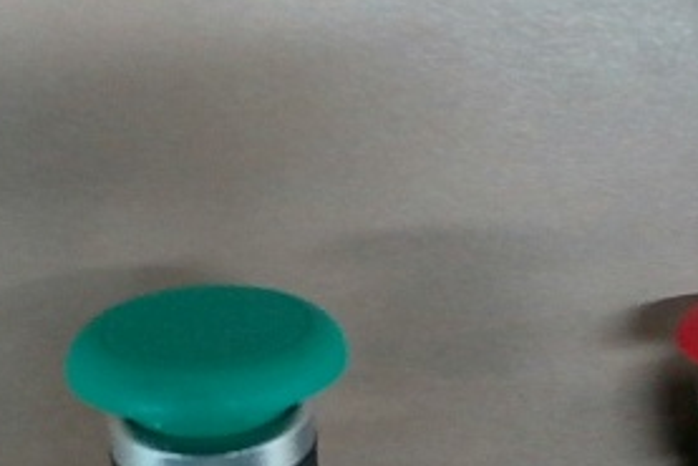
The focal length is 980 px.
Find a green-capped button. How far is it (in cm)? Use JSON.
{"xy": [197, 363], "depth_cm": 13.0}
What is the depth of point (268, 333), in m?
0.137
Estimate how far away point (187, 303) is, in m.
0.147
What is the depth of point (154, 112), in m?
0.180
